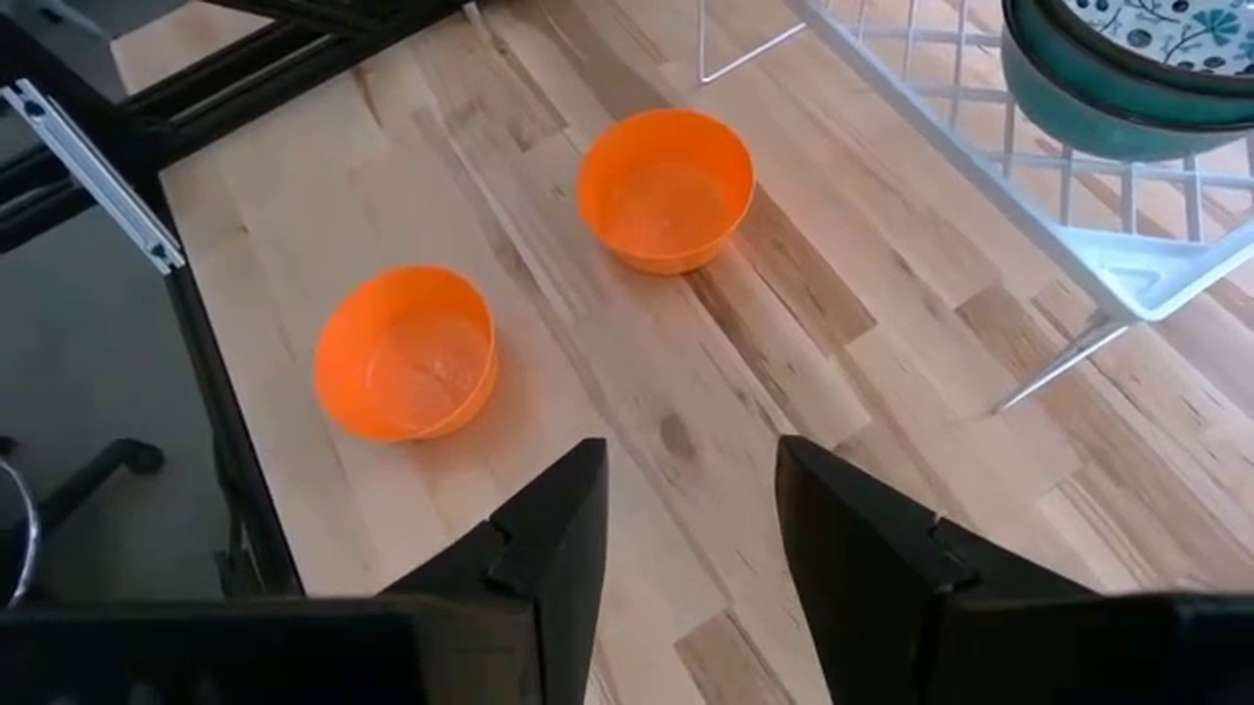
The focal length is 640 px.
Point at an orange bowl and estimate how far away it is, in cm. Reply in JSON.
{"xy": [669, 165], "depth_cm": 47.7}
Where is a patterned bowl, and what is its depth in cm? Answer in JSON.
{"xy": [1168, 94], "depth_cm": 21.1}
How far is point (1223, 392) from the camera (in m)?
0.376
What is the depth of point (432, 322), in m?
0.458
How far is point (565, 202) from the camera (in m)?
0.488
